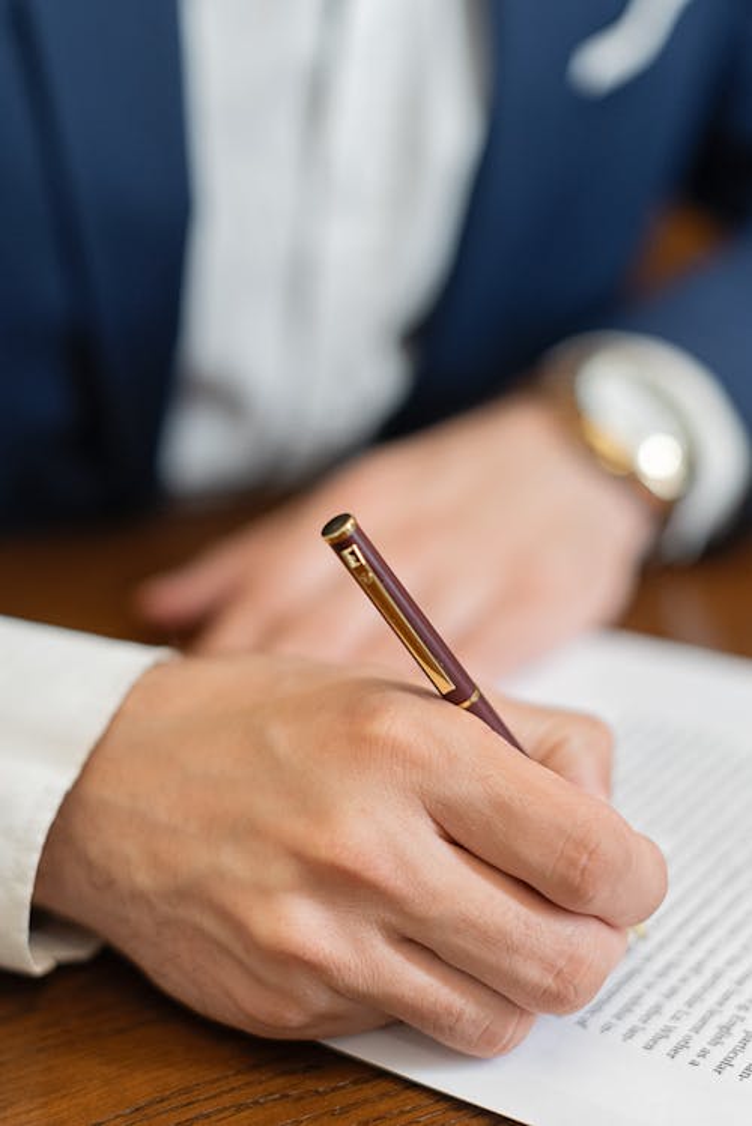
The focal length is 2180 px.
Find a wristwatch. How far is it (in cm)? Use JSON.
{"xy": [623, 420], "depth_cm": 68.1}
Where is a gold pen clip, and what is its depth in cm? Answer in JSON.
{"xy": [396, 618], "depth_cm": 41.0}
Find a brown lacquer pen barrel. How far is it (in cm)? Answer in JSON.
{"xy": [409, 621], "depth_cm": 41.1}
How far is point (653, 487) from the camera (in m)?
0.68
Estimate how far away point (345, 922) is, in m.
0.42
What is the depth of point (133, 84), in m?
0.63
